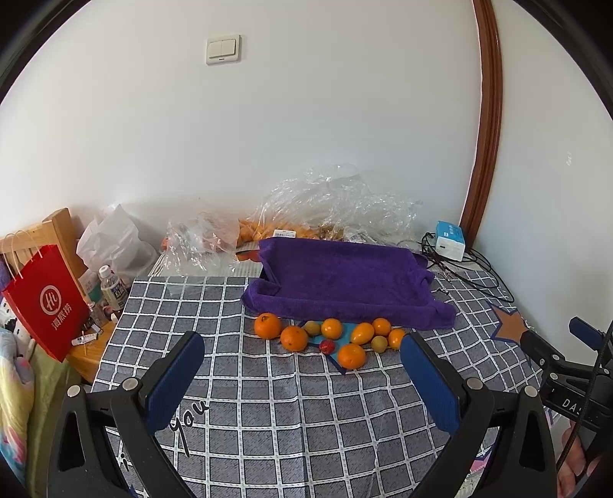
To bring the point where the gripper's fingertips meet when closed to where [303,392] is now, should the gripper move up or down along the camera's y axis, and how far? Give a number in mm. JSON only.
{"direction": "down", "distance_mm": 131}

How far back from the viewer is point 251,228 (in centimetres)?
59.6

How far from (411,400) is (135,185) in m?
0.84

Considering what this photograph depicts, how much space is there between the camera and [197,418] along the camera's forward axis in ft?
0.76

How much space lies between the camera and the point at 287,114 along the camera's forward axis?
1.671 ft

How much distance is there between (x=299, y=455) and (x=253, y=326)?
219 mm

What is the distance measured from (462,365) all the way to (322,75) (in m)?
0.70

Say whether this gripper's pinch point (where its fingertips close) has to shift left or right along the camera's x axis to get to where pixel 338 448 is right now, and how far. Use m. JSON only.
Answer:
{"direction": "right", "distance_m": 0.043}

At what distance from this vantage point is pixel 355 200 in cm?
60.1

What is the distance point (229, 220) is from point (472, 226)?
787 millimetres

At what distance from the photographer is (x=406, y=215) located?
22.10 inches

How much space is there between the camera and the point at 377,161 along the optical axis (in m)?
0.59

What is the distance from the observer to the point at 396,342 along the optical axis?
33.5 cm

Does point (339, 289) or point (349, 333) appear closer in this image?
point (349, 333)

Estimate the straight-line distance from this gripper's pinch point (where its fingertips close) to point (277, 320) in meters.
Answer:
0.23

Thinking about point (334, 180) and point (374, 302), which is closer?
point (374, 302)

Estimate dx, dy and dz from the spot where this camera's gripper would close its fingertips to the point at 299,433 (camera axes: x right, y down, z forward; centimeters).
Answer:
(-0.4, 16.5, 10.0)

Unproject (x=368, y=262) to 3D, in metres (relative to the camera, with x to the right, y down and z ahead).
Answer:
(0.153, -0.008, 0.534)

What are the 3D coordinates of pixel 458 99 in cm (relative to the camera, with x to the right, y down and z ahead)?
(48.2, -51.3, 47.0)

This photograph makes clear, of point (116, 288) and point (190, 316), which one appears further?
point (116, 288)

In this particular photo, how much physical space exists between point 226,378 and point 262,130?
556 mm

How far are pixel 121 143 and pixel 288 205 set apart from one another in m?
0.56

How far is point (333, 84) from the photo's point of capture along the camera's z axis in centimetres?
47.0

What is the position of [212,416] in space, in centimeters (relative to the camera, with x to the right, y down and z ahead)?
(-11.4, 19.1, 23.8)

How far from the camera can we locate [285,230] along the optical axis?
57.7 cm
